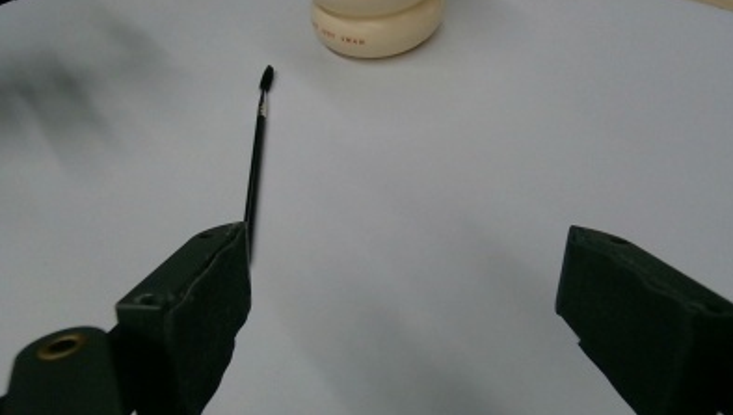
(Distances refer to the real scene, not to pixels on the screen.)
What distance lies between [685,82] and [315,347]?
0.274 meters

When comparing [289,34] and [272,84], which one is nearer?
[272,84]

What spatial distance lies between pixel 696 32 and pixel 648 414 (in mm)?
315

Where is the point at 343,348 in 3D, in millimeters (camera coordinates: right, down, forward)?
(-11, 66, 186)

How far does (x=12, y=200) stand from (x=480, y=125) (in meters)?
0.315

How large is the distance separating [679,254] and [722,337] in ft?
0.524

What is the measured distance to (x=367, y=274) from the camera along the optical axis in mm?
207

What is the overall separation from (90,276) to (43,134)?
0.501 feet

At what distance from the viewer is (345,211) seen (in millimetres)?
231

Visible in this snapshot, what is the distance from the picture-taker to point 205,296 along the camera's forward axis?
0.072 meters

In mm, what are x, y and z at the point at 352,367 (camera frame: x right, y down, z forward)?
(-6, 72, 181)

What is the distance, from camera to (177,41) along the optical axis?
0.359 metres

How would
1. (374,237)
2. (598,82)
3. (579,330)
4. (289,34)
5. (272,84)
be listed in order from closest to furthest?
(579,330), (374,237), (598,82), (272,84), (289,34)

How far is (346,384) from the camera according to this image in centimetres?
17.7

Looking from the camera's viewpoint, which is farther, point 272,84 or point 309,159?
point 272,84

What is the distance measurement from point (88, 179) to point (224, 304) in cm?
25.5

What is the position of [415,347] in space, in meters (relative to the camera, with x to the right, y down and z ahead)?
(0.022, 0.063, 0.183)

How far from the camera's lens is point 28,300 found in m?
0.223

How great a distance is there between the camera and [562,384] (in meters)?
0.166

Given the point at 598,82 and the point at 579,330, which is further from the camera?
the point at 598,82

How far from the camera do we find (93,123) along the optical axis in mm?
306

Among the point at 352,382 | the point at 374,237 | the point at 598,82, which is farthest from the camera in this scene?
the point at 598,82

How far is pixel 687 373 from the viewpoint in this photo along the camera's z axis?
0.212ft
